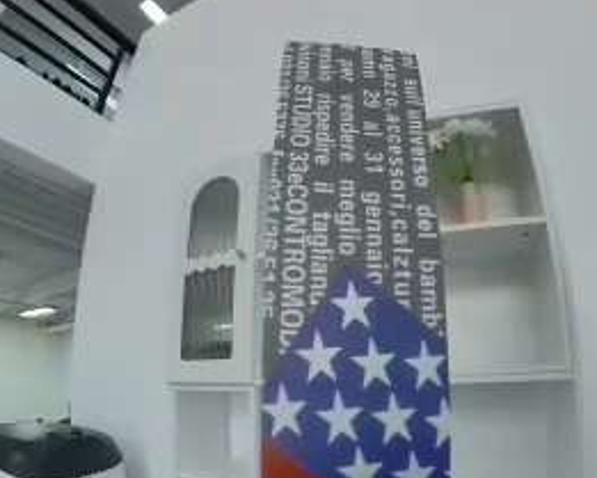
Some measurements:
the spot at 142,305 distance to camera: 1.32 m.
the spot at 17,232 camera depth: 2.39 m.
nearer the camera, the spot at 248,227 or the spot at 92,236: The spot at 248,227.
